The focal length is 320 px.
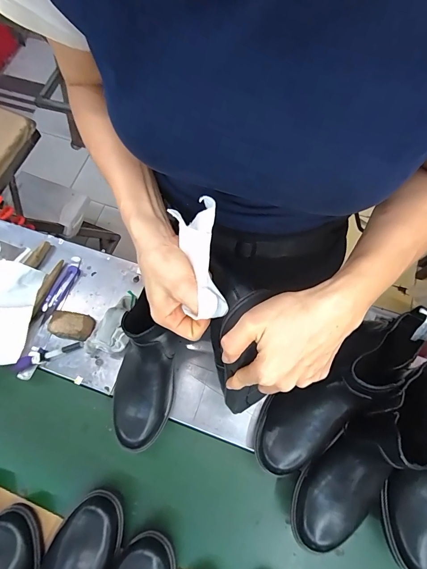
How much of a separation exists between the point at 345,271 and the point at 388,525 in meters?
0.397

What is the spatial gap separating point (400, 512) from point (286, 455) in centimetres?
16.2

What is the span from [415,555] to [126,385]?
1.484ft

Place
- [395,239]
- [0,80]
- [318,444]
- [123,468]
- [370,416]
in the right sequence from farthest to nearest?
[0,80]
[123,468]
[318,444]
[370,416]
[395,239]

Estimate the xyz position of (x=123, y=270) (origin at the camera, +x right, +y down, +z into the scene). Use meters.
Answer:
(-0.168, -0.026, 0.611)

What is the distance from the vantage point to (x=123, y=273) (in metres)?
0.609

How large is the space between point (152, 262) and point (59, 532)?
458mm

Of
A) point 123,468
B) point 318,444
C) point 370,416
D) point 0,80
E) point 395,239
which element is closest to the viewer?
point 395,239

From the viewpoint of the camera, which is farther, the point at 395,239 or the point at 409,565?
the point at 409,565

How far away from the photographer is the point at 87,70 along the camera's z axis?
33.9 centimetres

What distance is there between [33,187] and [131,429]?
92.7cm

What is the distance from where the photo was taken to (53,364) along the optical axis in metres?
0.554

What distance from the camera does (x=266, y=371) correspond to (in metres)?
0.278

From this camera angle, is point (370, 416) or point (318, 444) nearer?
point (370, 416)

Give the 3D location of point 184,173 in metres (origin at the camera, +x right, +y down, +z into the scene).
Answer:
(-0.023, -0.087, 0.256)

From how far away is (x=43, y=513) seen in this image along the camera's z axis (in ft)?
1.680

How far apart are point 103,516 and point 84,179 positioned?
1.536 metres

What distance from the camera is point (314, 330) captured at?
0.268m

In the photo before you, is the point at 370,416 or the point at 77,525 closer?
the point at 370,416

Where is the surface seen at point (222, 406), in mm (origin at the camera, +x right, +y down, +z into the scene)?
(15, 198, 527)

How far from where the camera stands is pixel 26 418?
0.565 metres

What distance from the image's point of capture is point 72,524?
1.565 ft

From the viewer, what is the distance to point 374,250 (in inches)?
11.16
